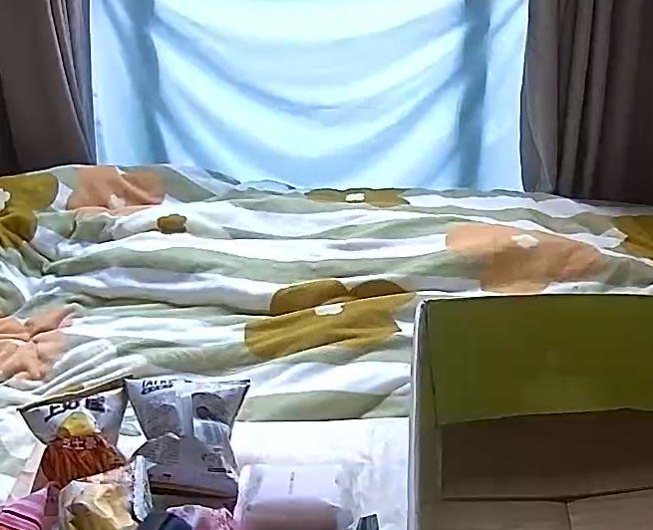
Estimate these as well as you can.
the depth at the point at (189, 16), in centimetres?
About 163.7 cm.

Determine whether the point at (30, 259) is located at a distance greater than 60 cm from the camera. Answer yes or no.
Yes.

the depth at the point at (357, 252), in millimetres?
About 1212 mm.

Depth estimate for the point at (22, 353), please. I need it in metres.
About 1.065 m.

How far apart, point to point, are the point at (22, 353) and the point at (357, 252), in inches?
About 27.0 in.

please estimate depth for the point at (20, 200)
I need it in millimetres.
About 1360 mm.

